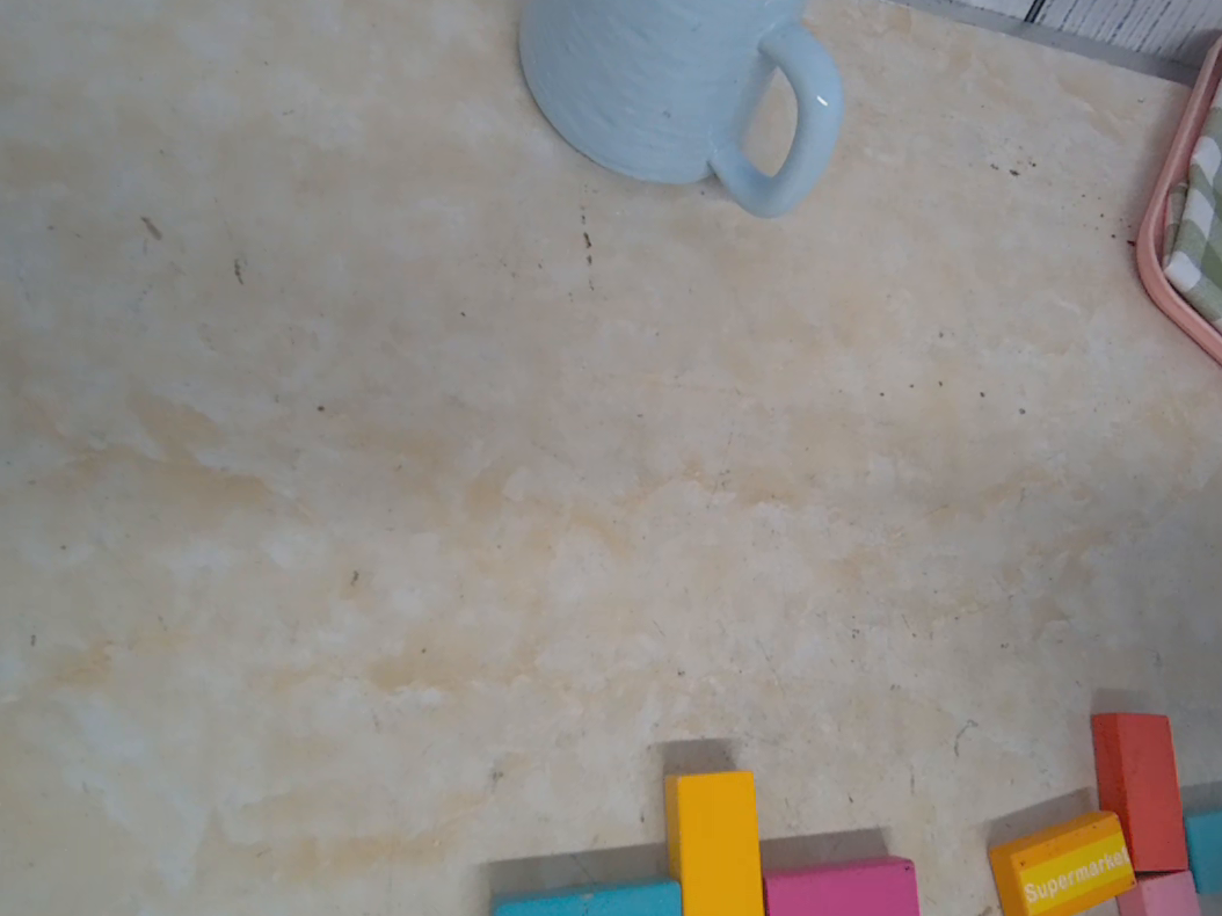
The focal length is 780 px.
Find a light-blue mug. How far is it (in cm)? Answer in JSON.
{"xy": [653, 28], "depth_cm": 26.2}
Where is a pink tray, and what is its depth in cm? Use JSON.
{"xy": [1171, 299], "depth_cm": 40.5}
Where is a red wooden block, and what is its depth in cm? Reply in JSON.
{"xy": [1140, 792], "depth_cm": 32.3}
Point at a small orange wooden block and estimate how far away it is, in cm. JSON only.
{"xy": [1062, 869], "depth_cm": 30.1}
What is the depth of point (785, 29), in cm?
26.8
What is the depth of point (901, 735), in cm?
30.8
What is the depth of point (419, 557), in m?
0.262
